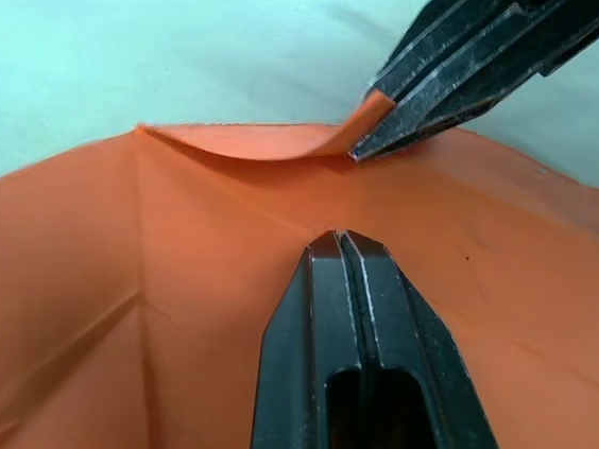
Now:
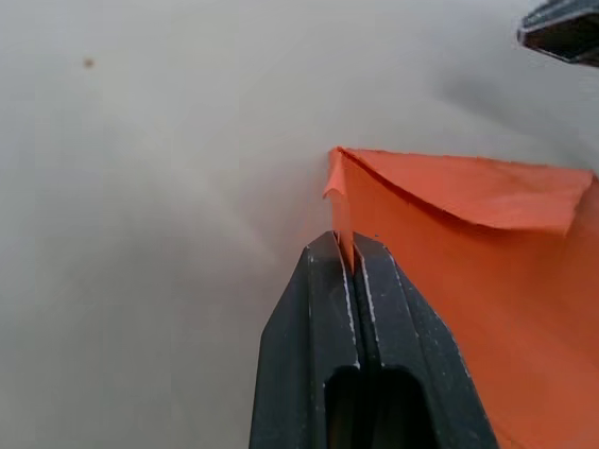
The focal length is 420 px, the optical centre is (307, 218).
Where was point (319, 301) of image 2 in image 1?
on the gripper
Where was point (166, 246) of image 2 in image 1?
out of view
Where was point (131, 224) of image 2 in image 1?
out of view
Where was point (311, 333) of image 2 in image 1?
on the gripper
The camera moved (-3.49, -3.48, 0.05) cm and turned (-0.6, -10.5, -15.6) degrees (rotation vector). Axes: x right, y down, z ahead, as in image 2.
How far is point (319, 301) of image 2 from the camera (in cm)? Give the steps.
Same point in image 1: it moves with the camera, so can't triangulate
Depth by eye ≈ 6.6 cm
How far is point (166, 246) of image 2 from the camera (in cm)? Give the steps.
Same point in image 1: out of view, so can't triangulate
Depth by eye ≈ 12.8 cm
